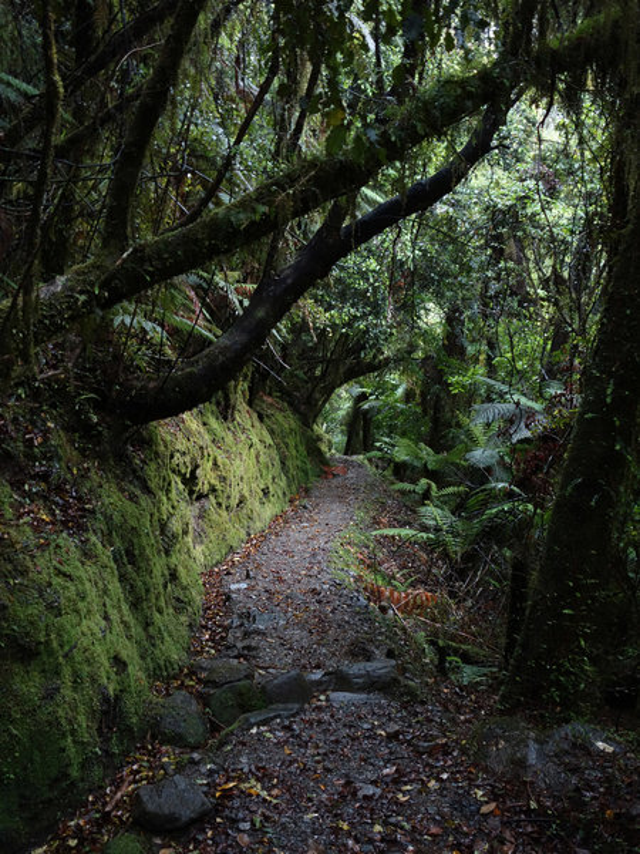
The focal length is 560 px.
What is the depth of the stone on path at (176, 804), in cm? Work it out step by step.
Edges: (132, 806), (211, 806)
Physical size ≈ 38.2 cm
Size in the image = 211 − 132 = 79 px
Depth = focal length × physical size ÷ size in the image = 560 × 38.2 ÷ 79 = 270.8 cm
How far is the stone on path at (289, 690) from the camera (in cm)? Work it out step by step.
Edges: (260, 688), (311, 688)
Physical size ≈ 37.4 cm
Size in the image = 311 − 260 = 51 px
Depth = focal length × physical size ÷ size in the image = 560 × 37.4 ÷ 51 = 410.7 cm
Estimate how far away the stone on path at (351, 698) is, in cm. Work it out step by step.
Edges: (327, 698), (381, 698)
Physical size ≈ 39.9 cm
Size in the image = 381 − 327 = 54 px
Depth = focal length × physical size ÷ size in the image = 560 × 39.9 ÷ 54 = 413.8 cm
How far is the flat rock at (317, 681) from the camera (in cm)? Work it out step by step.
Edges: (305, 678), (333, 678)
Physical size ≈ 21.5 cm
Size in the image = 333 − 305 = 28 px
Depth = focal length × physical size ÷ size in the image = 560 × 21.5 ÷ 28 = 430.0 cm
